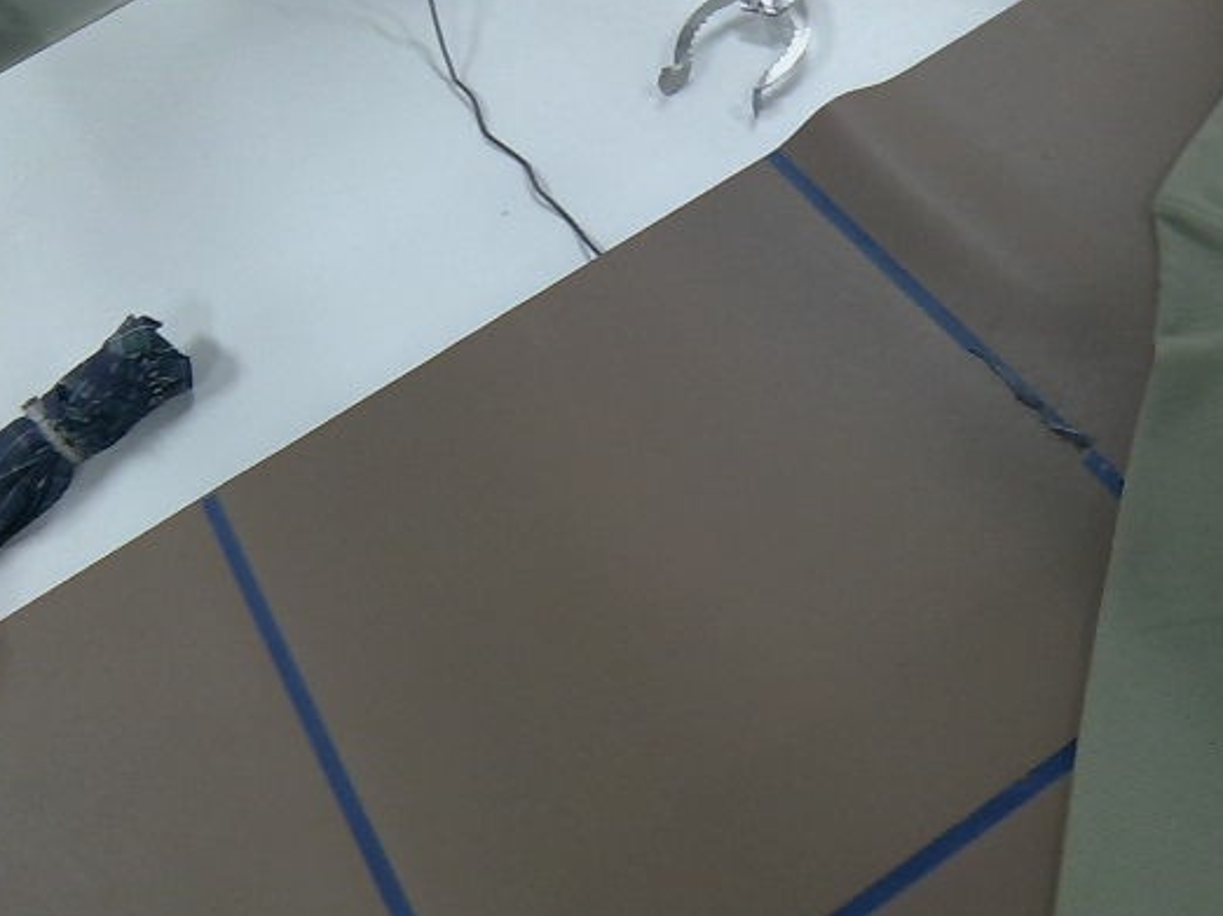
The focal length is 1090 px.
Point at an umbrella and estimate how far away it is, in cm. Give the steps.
Position in the image: (15, 479)
Opposite edges: (20, 418), (71, 476)
Size in pixels = √((71 - 20)² + (476 - 418)²) = 77 px
Physical size ≈ 5.2 cm
Distance = focal length × physical size / size in pixels = 1090 × 5.2 / 77 = 73.6 cm
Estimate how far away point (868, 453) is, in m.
0.578
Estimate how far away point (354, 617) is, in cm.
58.3
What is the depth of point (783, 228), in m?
0.658
